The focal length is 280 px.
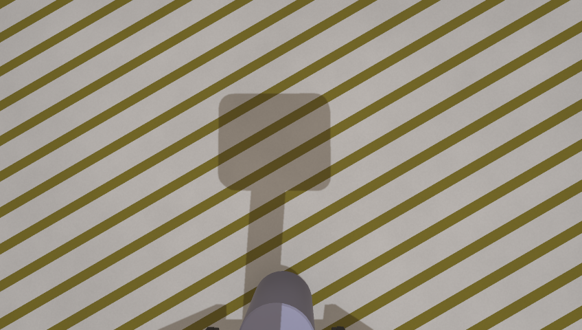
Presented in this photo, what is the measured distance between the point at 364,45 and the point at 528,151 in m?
0.092

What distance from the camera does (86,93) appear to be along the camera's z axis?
0.460 feet

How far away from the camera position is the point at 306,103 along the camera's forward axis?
0.448 feet

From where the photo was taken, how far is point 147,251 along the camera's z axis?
135 millimetres

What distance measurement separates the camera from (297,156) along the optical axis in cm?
13.5

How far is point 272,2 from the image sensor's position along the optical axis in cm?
14.0

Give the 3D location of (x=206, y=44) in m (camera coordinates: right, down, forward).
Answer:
(-0.042, -0.060, 0.140)

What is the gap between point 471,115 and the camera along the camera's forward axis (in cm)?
13.3

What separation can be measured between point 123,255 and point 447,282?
0.152 m

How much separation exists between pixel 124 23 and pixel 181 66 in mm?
37

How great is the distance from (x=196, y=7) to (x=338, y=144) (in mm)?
98

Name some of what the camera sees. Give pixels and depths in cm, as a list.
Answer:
- cylinder [280, 304]: 9.7 cm

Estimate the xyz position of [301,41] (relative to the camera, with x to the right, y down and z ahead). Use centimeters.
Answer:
(0.5, -6.0, 13.8)

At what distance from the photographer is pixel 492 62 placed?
0.442 ft

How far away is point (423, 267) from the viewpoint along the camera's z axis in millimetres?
130
